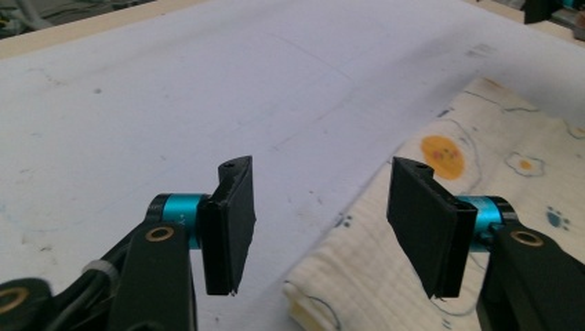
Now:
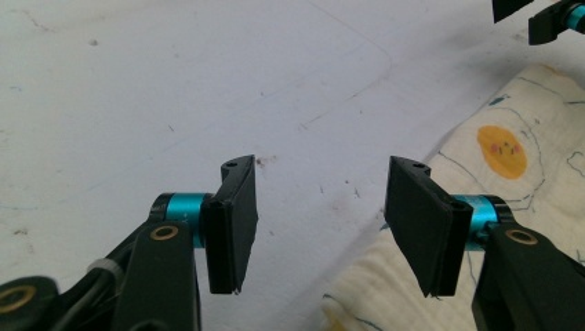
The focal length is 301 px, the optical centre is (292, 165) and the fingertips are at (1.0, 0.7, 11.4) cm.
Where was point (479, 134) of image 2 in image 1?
[422, 143]
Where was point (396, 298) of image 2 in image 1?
[341, 280]
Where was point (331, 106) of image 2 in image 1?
[299, 129]
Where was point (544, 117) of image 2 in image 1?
[481, 125]
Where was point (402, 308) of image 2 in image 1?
[346, 287]
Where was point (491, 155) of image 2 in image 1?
[433, 160]
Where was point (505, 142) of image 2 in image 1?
[445, 149]
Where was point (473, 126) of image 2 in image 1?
[418, 137]
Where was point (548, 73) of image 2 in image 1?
[489, 86]
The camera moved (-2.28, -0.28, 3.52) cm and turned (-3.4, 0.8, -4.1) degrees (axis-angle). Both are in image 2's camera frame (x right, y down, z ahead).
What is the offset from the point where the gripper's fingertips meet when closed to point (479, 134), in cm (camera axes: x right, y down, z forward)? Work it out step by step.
Match in image 1: (422, 143)
Lens distortion: small
Corrected for the turn = (422, 143) rotated by (3.4, -0.8, 4.1) degrees = (420, 134)
Shift in x = 420 - 479 = -59 px
Pixels from centre = 420 - 292 = 128 px
Depth = (focal length * move right - pixels from centre * move ahead) / shift = (301 * (-2.28) - 128 * 3.52) / (-59) = (-686.28 - 450.56) / (-59) = -1136.84 / (-59) = 19.3 cm
Right of the camera = (x - centre x) * depth / focal length = (479 - 292) * 19.3 / 301 = 12.0 cm
Down from the camera = (y - centre y) * depth / focal length = (134 - 165) * 19.3 / 301 = -2.0 cm
Offset = (right, down, depth) - fingertips = (12.0, -2.0, 19.3) - (1.0, 0.7, 11.4) = (11.0, -2.7, 7.9) cm
Between the fingers? no
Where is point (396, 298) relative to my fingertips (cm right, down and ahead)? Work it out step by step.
Match in image 1: (341, 280)
Lens distortion: small
Corrected for the turn = (341, 280) rotated by (3.4, -0.8, 4.1) degrees = (328, 263)
Shift in x = 328 - 396 = -68 px
Pixels from centre = 328 - 292 = 36 px
Depth = (focal length * move right - pixels from centre * move ahead) / shift = (301 * (-2.28) - 36 * 3.52) / (-68) = (-686.28 - 126.72) / (-68) = -813 / (-68) = 12.0 cm
Right of the camera = (x - centre x) * depth / focal length = (396 - 292) * 12.0 / 301 = 4.1 cm
Down from the camera = (y - centre y) * depth / focal length = (298 - 165) * 12.0 / 301 = 5.3 cm
Offset = (right, down, depth) - fingertips = (4.1, 5.3, 12.0) - (1.0, 0.7, 11.4) = (3.1, 4.6, 0.6) cm
Between the fingers? no
